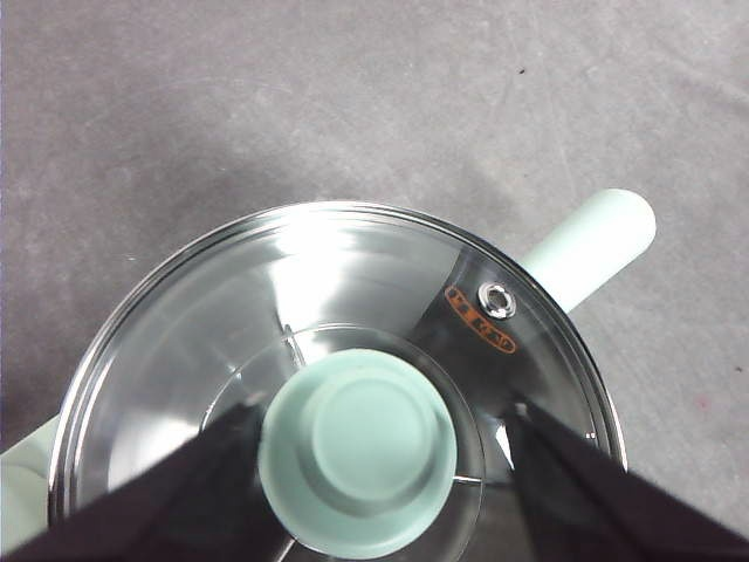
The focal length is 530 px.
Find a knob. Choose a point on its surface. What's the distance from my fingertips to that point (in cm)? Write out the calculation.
Where the fingertips would meet: pixel (387, 409), depth ≈ 12.3 cm
Knob: pixel (357, 451), depth ≈ 10.9 cm
Forward = object depth - fingertip depth = 10.9 - 12.3 = -1.4 cm
Right of the fingertips ≈ -0.6 cm
Down from the fingertips ≈ 0.5 cm
Total distance = sqrt(forward^2 + right^2 + down^2) = sqrt((-1.4)^2 + (-0.6)^2 + 0.5^2) = 1.6 cm
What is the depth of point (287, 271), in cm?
19.2
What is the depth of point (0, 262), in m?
0.30
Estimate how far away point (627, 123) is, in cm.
39.4
